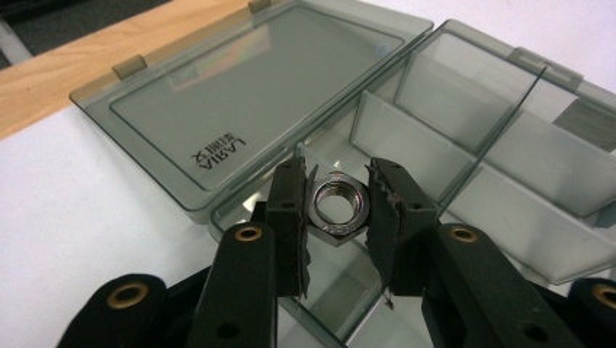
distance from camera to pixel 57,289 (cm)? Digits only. 13.8
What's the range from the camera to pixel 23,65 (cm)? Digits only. 24.3
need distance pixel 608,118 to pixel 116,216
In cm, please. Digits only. 27.0
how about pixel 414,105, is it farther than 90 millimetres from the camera yes
